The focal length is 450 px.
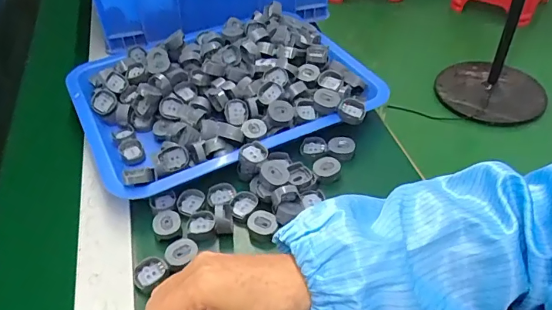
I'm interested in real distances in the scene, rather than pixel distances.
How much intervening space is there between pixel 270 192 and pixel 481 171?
0.183 metres

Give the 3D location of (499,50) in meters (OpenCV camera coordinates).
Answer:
(0.793, -0.370, 1.605)

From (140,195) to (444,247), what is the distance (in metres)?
0.269

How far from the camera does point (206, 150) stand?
46.4cm

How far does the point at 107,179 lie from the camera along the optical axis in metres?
0.429

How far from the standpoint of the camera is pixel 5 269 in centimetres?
41.3

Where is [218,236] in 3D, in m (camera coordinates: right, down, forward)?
(-0.054, 0.076, 0.415)

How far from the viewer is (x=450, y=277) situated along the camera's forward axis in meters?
0.341

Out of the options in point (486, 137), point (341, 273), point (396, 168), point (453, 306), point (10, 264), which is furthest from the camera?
point (486, 137)

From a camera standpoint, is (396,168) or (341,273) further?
(396,168)

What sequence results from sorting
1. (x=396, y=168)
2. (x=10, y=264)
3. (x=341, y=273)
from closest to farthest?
1. (x=341, y=273)
2. (x=10, y=264)
3. (x=396, y=168)

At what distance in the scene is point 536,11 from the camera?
197.3cm

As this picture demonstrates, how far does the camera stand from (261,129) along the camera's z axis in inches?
18.78

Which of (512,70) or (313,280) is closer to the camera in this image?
(313,280)

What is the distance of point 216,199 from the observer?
17.51 inches

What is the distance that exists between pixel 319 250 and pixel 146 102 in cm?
29.7

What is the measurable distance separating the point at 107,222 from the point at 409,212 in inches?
11.01

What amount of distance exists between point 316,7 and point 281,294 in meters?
0.503

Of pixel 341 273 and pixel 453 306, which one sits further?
pixel 453 306

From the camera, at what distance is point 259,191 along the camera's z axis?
43.3cm

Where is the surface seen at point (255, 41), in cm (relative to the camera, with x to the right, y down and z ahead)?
(-2.5, -14.0, 55.7)

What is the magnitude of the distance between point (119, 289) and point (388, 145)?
32.0 cm

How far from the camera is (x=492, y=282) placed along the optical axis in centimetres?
33.3
